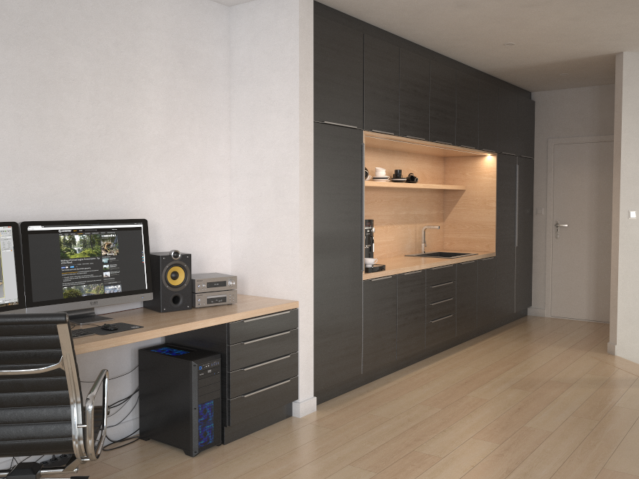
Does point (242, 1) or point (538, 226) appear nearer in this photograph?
point (242, 1)

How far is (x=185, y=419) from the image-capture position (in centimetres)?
346

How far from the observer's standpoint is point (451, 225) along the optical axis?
703cm

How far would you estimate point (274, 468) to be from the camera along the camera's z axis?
3.31 metres

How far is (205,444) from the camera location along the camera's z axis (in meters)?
3.49

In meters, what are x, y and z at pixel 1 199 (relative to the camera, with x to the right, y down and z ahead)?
(-1.55, -0.20, 3.10)

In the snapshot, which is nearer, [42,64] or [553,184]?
[42,64]

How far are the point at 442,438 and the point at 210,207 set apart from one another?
6.72 feet

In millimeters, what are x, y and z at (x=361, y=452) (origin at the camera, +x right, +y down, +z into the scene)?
(234, 1173, 3528)

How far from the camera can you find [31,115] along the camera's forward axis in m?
3.21

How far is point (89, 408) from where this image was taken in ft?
7.67

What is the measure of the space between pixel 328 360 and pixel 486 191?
3.25 m

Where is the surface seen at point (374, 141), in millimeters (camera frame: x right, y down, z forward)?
(449, -805, 5240)

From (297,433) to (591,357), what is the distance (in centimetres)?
317

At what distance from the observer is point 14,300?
9.93 ft

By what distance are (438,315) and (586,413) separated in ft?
5.65

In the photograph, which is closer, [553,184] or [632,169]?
[632,169]

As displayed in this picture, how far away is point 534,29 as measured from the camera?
487cm

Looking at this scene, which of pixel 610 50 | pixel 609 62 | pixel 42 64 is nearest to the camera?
pixel 42 64

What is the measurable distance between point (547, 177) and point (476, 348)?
105 inches

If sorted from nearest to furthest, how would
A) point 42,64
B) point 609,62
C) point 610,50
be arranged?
point 42,64 → point 610,50 → point 609,62

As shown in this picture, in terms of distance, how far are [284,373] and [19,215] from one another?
1.78 meters

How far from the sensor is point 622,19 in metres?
4.61
